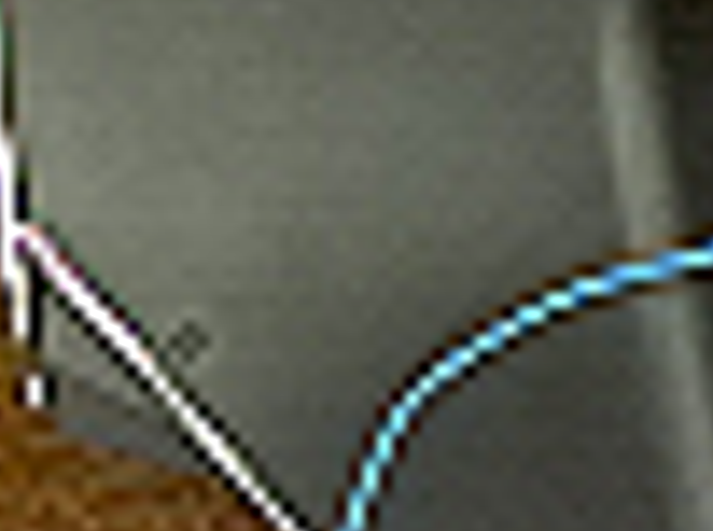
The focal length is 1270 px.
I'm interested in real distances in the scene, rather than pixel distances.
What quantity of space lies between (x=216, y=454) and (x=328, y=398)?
1.45 inches

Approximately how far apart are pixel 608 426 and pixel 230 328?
127mm

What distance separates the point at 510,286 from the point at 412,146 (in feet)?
0.17

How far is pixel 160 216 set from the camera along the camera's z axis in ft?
1.30

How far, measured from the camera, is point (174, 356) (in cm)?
39.7

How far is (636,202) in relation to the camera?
390 millimetres

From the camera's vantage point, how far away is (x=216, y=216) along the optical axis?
397 mm

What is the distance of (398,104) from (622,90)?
70 mm

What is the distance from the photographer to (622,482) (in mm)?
418

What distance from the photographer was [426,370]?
0.40 metres

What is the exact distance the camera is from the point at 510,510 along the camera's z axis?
417 millimetres

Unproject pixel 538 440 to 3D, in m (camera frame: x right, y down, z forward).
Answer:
(0.060, 0.057, 0.416)

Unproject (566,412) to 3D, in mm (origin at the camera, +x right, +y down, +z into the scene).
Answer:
(69, 48, 415)

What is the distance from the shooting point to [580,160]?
39.3 cm

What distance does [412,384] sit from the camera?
39.7 centimetres

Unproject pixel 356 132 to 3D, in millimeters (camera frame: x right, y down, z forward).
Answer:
(1, -41, 397)

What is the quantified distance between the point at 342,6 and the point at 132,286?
0.351ft

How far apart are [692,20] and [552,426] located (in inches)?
5.48
